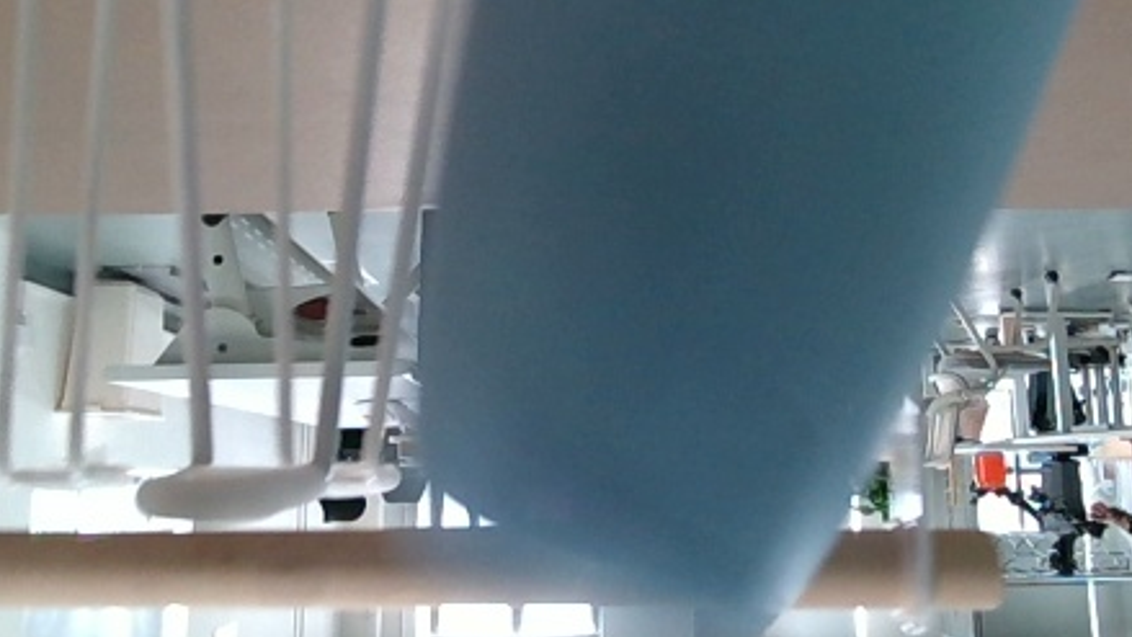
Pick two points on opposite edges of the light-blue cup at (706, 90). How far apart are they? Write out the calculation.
True span: about 8.8 cm
Opposite edges: (471, 22), (1006, 177)
Span in the image = sqrt((1006 - 471)^2 + (177 - 22)^2) = 557 px
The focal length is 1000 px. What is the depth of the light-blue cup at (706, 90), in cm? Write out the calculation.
Depth = focal length * true span / span in the image = 1000 * 8.8 / 557 = 15.8 cm
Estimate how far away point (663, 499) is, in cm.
15.2
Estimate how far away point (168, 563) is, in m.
0.170
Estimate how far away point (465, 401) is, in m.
0.158
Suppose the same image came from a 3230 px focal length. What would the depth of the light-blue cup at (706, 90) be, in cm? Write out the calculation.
Depth = focal length * true span / span in the image = 3230 * 8.8 / 557 = 51.0 cm
